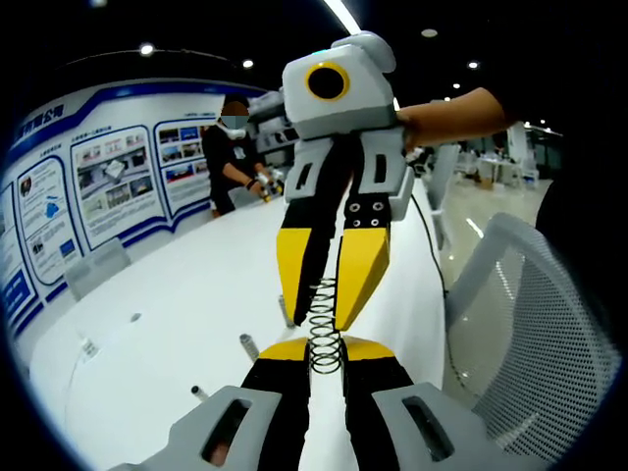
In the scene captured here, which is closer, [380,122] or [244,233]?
[380,122]

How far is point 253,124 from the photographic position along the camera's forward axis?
2.746 m

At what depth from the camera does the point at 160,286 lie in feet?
1.535

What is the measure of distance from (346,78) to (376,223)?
0.089 metres

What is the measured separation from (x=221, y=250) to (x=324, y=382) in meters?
0.581

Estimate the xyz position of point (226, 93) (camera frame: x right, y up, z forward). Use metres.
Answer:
(-1.361, 2.119, 2.231)

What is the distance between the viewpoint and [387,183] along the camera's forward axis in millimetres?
103

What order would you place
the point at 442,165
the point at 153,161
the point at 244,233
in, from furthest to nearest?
the point at 153,161, the point at 442,165, the point at 244,233

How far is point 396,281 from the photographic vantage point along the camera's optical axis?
1.173ft

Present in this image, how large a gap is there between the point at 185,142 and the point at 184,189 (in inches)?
22.61

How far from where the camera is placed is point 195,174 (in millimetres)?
2067

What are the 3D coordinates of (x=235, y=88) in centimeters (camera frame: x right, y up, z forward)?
(-129.1, 232.0, 237.2)

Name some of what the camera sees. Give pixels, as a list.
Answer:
- spring (322,324)

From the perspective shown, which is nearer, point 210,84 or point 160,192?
point 160,192

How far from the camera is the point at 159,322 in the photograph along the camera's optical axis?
318mm

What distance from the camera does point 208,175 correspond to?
2.237 meters

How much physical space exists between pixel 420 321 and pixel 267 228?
0.659 m

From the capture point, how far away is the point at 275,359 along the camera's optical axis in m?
0.079
